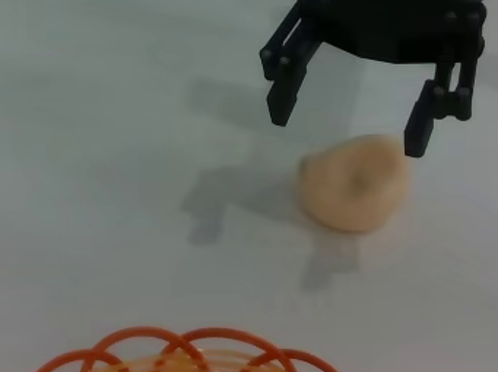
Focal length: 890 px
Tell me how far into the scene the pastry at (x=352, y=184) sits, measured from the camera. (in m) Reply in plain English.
Measured from the camera, the pastry at (x=352, y=184) is 0.508 m away.
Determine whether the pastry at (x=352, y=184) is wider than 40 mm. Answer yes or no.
yes
